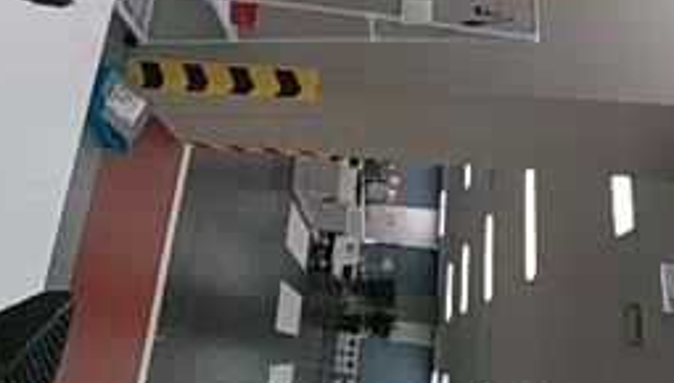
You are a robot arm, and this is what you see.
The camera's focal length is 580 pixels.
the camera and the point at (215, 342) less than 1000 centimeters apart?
Yes

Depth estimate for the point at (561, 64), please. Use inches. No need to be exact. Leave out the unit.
85

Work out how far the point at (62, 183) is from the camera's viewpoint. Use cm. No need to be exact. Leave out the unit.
52

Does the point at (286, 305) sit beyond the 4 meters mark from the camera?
Yes

